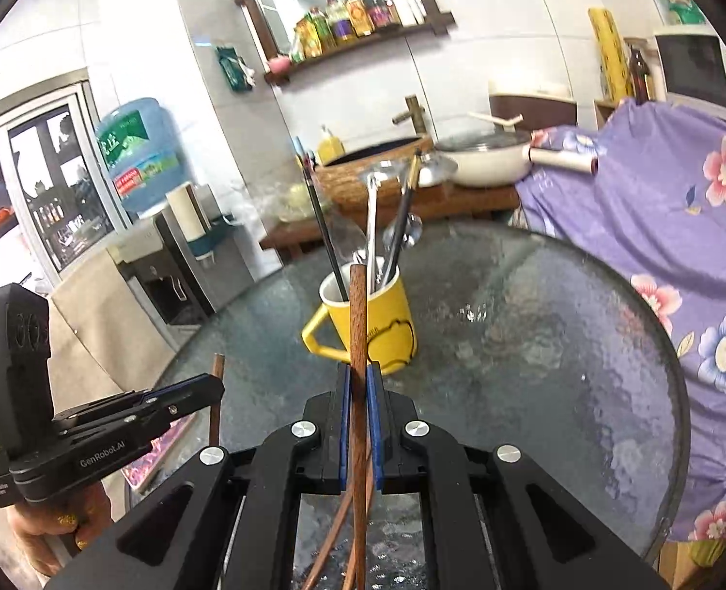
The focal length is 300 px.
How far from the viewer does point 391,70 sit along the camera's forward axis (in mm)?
888

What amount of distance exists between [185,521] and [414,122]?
1.130m

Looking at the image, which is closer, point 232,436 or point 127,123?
point 232,436

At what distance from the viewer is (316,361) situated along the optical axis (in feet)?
1.258

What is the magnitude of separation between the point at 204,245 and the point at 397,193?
59.6 centimetres

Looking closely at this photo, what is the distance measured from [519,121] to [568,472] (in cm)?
86.8

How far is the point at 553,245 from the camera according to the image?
424mm

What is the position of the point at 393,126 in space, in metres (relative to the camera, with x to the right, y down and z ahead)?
(0.122, -0.655, 1.028)

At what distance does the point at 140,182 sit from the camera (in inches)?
27.97

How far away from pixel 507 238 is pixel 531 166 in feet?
1.047

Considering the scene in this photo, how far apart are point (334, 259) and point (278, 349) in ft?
0.593

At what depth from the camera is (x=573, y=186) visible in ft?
1.782

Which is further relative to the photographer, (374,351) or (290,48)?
(290,48)

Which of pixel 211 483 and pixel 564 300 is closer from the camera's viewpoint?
pixel 211 483

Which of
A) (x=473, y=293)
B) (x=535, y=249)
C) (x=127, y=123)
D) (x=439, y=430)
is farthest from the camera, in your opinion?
(x=127, y=123)

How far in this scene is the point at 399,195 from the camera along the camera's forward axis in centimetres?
80.0

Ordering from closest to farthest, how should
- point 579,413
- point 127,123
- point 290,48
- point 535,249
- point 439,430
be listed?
1. point 439,430
2. point 579,413
3. point 535,249
4. point 127,123
5. point 290,48

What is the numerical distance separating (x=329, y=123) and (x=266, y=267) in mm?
644

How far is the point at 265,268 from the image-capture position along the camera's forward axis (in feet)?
3.581

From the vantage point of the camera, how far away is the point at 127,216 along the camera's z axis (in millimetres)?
899

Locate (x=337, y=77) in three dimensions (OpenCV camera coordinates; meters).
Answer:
(-0.094, -0.856, 0.946)

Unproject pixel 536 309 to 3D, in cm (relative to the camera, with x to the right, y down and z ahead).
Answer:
(21.8, 1.9, 32.8)

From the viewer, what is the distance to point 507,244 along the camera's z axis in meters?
0.470
